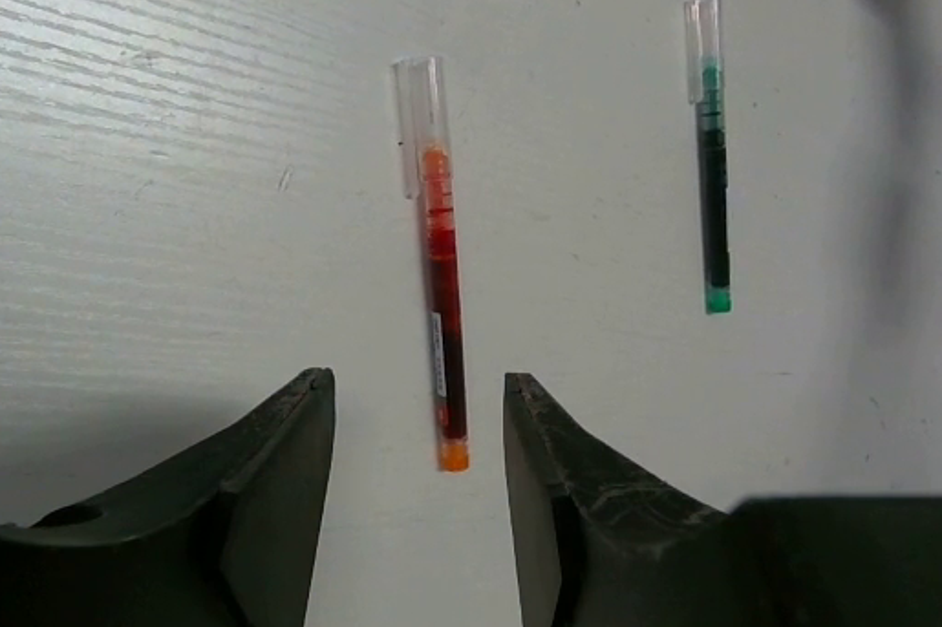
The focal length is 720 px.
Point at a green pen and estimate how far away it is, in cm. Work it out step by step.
Location: (712, 172)
Endpoints: (702, 1), (713, 313)
Size in the image = sqrt((713 - 702)**2 + (313 - 1)**2) = 312 px
Physical size ~ 14.0 cm
Depth = focal length * physical size / size in the image = 720 * 14.0 / 312 = 32.3 cm
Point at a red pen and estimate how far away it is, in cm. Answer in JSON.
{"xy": [441, 320], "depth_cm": 24.4}
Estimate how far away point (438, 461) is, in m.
0.26
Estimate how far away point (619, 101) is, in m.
0.29
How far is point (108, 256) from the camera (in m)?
0.19
